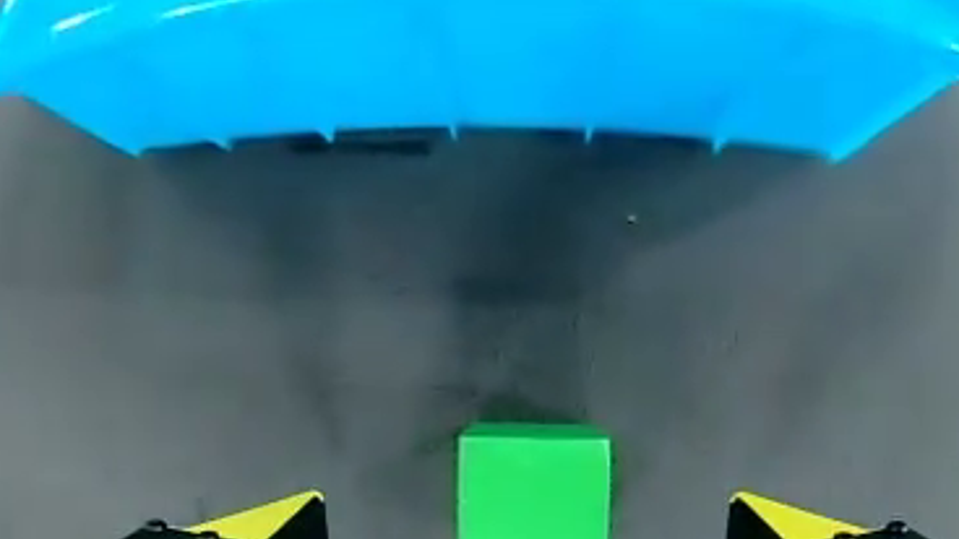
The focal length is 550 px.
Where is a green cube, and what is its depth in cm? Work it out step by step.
Location: (532, 480)
Opposite edges: (459, 502), (608, 502)
Span in the image = 608 - 459 = 149 px
Physical span ≈ 2.8 cm
Depth = focal length × physical span / span in the image = 550 × 2.8 / 149 = 10.3 cm
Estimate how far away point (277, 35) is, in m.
0.081
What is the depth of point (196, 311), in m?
0.131
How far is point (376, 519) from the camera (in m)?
0.127
